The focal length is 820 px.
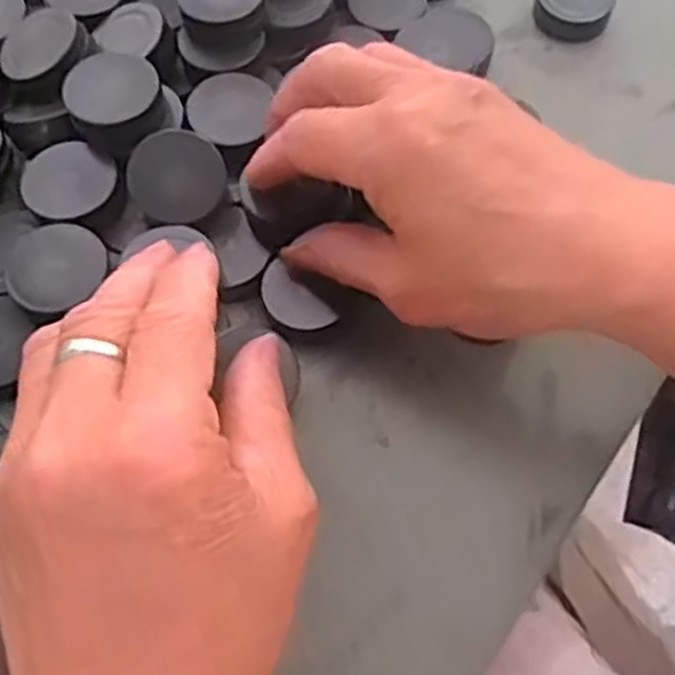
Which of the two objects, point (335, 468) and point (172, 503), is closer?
point (172, 503)

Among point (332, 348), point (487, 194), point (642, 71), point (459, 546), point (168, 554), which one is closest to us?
point (168, 554)

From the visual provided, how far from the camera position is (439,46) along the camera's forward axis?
1.021 feet

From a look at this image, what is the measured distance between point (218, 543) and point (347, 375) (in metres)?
0.111

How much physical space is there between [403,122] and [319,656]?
0.160 m

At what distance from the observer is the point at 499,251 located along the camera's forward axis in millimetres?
213

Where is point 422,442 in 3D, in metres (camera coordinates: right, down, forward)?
(0.029, 0.035, 0.276)

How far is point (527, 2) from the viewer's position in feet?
1.126

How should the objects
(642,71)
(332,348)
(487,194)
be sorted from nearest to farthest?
(487,194), (332,348), (642,71)

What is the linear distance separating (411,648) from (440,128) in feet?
0.506

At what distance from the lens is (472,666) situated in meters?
0.248

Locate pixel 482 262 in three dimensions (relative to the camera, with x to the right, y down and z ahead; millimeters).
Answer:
(39, -20, 215)

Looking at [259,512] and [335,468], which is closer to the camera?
[259,512]

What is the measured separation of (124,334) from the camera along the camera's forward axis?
20.6 centimetres

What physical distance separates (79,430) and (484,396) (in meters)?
0.145

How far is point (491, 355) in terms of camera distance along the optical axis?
0.285m

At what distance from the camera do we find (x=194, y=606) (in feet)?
0.586

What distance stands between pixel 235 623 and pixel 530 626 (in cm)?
16.7

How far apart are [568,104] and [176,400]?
0.712ft

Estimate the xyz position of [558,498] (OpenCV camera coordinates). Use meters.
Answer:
(0.072, 0.052, 0.266)

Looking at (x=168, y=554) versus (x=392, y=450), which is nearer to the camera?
(x=168, y=554)

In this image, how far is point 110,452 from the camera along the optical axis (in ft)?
0.578

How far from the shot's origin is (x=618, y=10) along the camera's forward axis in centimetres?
34.0
